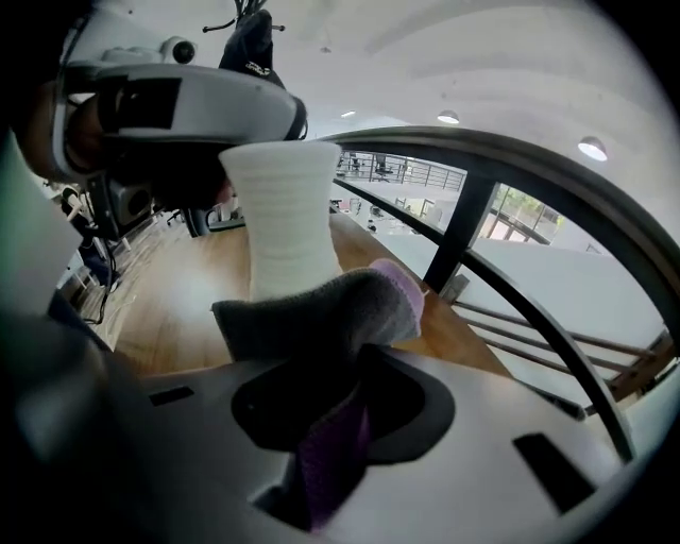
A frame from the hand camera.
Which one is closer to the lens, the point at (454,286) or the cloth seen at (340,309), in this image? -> the cloth seen at (340,309)
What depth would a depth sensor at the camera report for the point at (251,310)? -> 3.2 in
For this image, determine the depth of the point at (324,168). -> 2.5 in
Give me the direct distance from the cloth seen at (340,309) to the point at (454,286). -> 82.7 in
